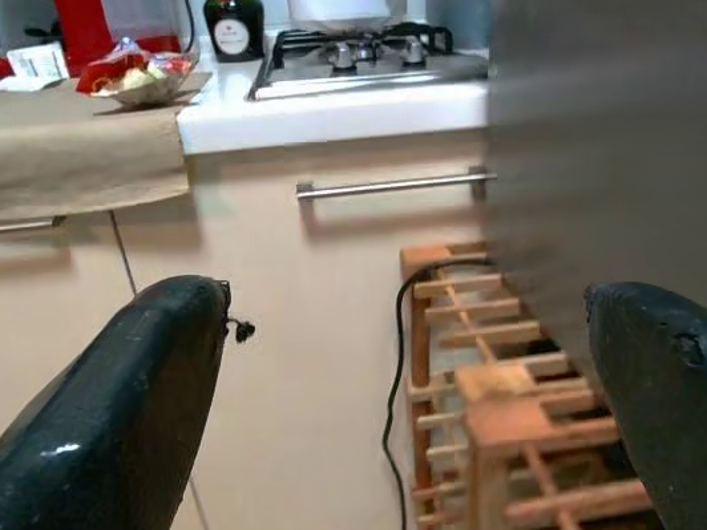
Who's farther from the camera here, point x=471, y=435 or point x=503, y=129? point x=503, y=129
For this image, is point x=328, y=311 less than 30 centimeters away from the camera? nope
I'd like the distance from the camera to point x=308, y=20. In centimeters, please. roughly 77.1 centimeters
